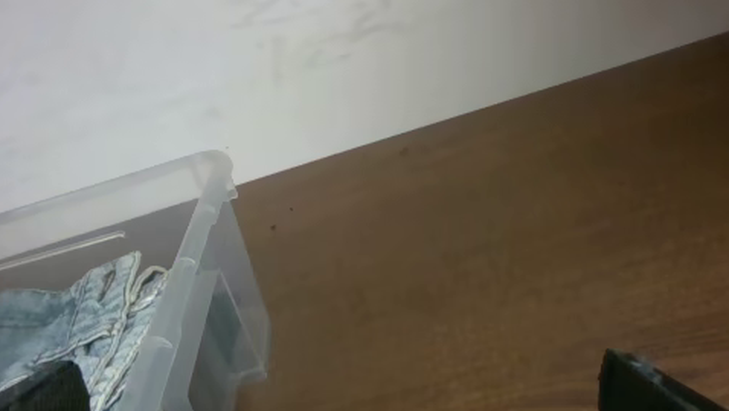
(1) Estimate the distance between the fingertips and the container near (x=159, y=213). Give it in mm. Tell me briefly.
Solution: Estimated at 279 millimeters.
